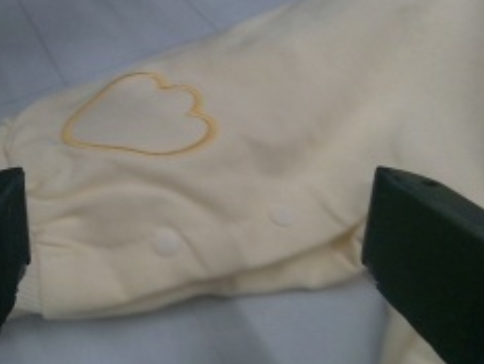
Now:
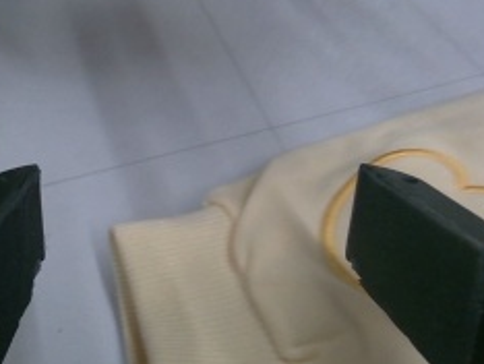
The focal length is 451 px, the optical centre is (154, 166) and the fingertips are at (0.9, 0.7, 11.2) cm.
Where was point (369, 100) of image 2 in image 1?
[136, 56]
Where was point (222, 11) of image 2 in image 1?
[38, 12]
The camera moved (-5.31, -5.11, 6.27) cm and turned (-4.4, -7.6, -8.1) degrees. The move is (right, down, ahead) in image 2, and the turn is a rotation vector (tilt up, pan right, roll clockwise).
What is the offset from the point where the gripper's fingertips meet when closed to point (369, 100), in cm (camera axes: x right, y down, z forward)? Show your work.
In image 1: (136, 56)
Lens distortion: small
Without the rotation = (136, 56) rotated by (4.4, 7.6, 8.1) degrees = (215, 21)
Parallax in x = 215 - 369 = -154 px
Pixels from centre = 215 - 154 = 61 px
Depth = (focal length × move right - pixels from centre × move ahead) / parallax = (451 × (-5.31) - 61 × 6.27) / (-154) = (-2394.81 - 382.47) / (-154) = -2777.28 / (-154) = 18.0 cm
Right of the camera = (x - centre x) × depth / focal length = (369 - 154) × 18.0 / 451 = 8.6 cm
Down from the camera = (y - centre y) × depth / focal length = (100 - 166) × 18.0 / 451 = -2.6 cm
From the fingertips = (right, down, depth) - fingertips = (8.6, -2.6, 18.0) - (0.9, 0.7, 11.2) = (7.7, -3.3, 6.8) cm
Is that point where the fingertips would close? no
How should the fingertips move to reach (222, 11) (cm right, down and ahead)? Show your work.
In image 1: (38, 12)
Lens distortion: small
Without the rotation = (38, 12) rotated by (4.4, 7.6, 8.1) degrees = (123, -35)
Parallax in x = 123 - 222 = -99 px
Pixels from centre = 123 - 154 = -31 px
Depth = (focal length × move right - pixels from centre × move ahead) / parallax = (451 × (-5.31) - (-31) × 6.27) / (-99) = (-2394.81 - (-194.37)) / (-99) = -2200.44 / (-99) = 22.2 cm
Right of the camera = (x - centre x) × depth / focal length = (222 - 154) × 22.2 / 451 = 3.3 cm
Down from the camera = (y - centre y) × depth / focal length = (11 - 166) × 22.2 / 451 = -7.6 cm
From the fingertips = (right, down, depth) - fingertips = (3.3, -7.6, 22.2) - (0.9, 0.7, 11.2) = (2.4, -8.3, 11.0) cm
Is that point where the fingertips would close? no
